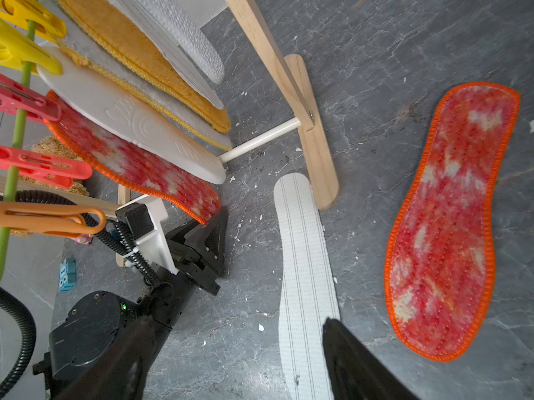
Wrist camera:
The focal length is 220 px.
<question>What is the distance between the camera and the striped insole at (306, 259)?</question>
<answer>~27.8 centimeters</answer>
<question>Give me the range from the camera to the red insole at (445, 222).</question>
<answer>~21.2 centimeters</answer>
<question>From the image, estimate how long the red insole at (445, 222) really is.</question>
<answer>~24.8 centimeters</answer>
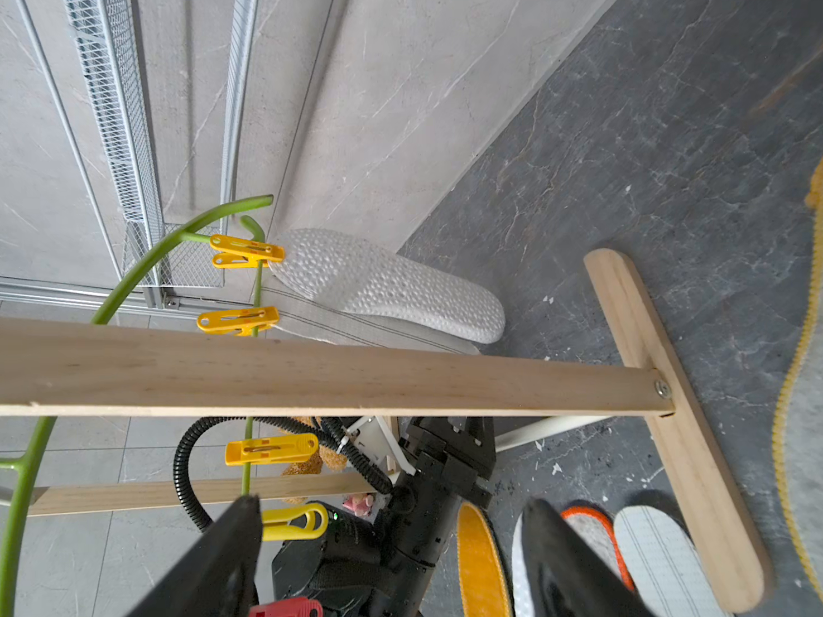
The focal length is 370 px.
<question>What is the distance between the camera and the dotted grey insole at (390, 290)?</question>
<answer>~30.7 centimeters</answer>
